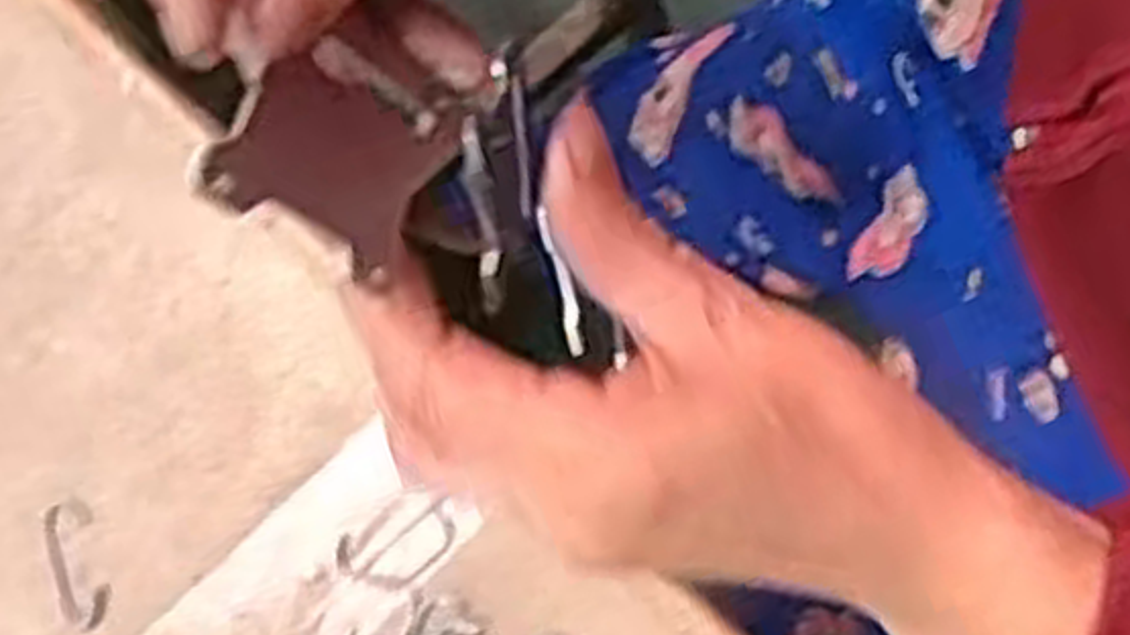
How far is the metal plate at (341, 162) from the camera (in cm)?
28.4
